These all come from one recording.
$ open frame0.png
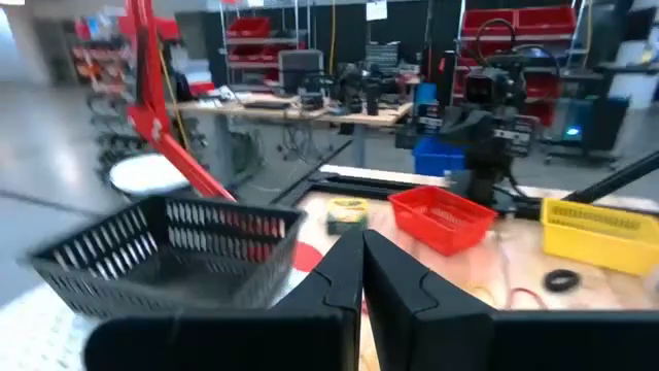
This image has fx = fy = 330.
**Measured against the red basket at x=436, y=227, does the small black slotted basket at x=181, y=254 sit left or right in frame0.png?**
Left

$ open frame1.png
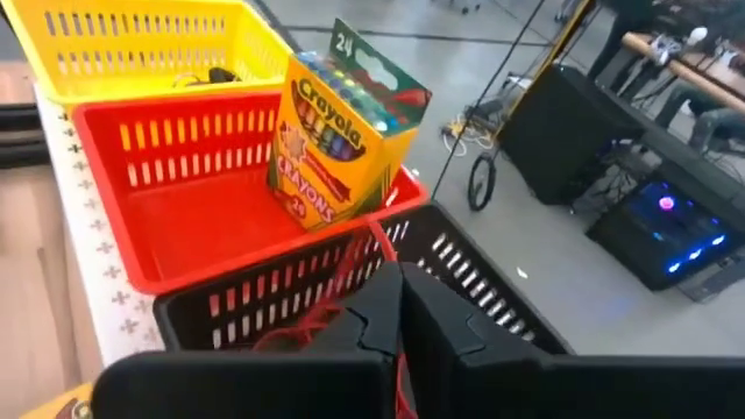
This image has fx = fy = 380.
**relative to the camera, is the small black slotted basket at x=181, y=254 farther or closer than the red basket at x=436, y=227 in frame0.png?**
Closer

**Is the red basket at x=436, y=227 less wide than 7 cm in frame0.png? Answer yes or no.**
No

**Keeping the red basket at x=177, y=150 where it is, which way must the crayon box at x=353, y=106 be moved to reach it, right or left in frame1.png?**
Left

